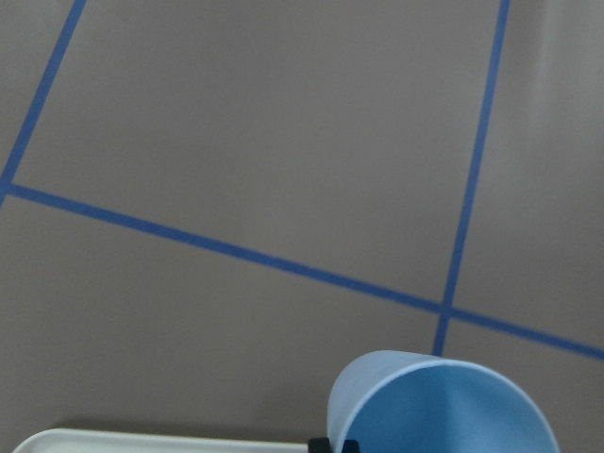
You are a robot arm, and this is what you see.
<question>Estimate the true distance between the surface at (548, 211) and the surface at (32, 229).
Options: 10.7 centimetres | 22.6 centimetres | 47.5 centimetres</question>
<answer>47.5 centimetres</answer>
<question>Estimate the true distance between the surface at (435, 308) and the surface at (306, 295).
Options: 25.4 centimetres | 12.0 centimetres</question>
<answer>12.0 centimetres</answer>
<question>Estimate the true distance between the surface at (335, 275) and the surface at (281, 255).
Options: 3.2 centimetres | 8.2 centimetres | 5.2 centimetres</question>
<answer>5.2 centimetres</answer>
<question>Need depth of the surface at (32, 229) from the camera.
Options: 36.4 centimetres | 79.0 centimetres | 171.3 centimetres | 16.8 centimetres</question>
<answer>36.4 centimetres</answer>
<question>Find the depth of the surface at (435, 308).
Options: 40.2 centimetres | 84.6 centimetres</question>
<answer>40.2 centimetres</answer>
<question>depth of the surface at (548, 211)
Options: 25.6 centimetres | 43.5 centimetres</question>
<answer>43.5 centimetres</answer>
